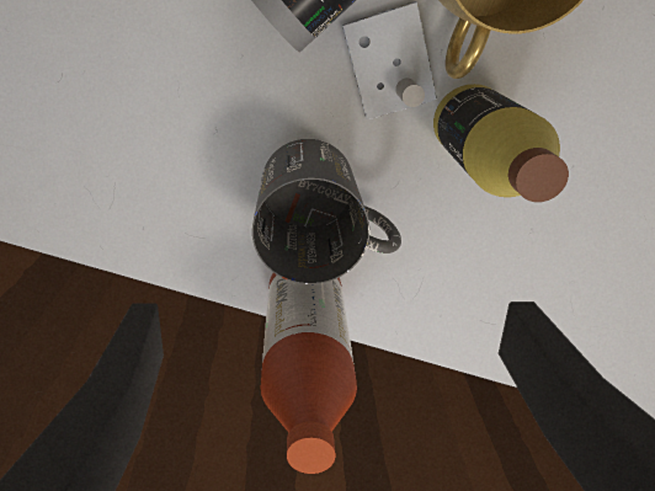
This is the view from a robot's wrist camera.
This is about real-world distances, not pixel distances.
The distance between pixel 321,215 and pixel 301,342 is 130 millimeters.
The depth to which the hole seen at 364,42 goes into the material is 7 millimeters.
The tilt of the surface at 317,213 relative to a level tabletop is 0°.
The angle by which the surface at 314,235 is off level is 89°.
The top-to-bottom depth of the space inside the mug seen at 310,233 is 94 millimeters.
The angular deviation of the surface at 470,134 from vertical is 1°.
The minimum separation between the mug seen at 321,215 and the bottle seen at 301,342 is 31 millimeters.
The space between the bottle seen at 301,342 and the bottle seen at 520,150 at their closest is 147 millimeters.
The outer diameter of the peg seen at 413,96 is 17 millimeters.
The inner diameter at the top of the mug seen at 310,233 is 80 millimeters.
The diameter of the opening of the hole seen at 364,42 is 9 millimeters.
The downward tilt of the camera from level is 63°.
